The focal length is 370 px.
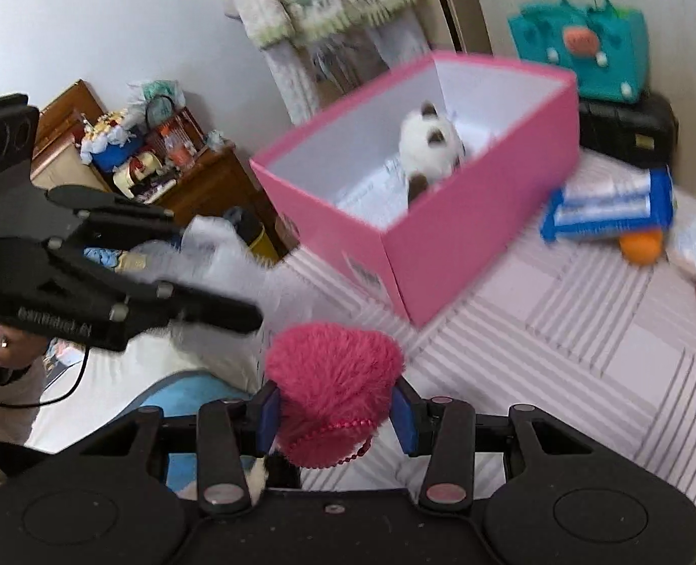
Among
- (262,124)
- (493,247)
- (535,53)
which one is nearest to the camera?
(493,247)

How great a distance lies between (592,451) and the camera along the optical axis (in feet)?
0.204

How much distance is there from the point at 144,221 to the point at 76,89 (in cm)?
146.4

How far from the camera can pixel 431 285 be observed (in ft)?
0.916

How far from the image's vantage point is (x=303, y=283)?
0.388m

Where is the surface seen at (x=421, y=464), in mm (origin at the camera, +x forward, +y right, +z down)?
(230, 51, 122)

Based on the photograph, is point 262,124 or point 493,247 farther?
point 262,124

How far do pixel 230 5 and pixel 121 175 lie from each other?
85.7 cm

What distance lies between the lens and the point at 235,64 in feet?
4.656

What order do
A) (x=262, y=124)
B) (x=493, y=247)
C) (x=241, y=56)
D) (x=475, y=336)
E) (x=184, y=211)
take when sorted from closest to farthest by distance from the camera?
(x=475, y=336)
(x=493, y=247)
(x=184, y=211)
(x=241, y=56)
(x=262, y=124)

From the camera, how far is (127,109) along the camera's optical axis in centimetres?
114.0

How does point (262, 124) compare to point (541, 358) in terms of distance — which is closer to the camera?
point (541, 358)

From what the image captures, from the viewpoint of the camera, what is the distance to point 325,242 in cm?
33.9

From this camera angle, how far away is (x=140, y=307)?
13.8cm

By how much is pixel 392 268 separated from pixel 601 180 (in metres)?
0.289

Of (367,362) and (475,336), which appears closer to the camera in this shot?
(367,362)

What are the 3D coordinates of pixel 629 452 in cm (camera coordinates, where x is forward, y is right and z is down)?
(17.7, 18.8, 10.8)

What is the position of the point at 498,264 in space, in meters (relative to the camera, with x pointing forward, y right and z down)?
(0.318, 0.134, -0.017)

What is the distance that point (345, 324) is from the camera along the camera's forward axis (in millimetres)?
334

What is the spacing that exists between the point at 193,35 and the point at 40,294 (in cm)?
163.1

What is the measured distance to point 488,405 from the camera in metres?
0.241

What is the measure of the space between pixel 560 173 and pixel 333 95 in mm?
1440

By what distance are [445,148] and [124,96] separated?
1456 millimetres
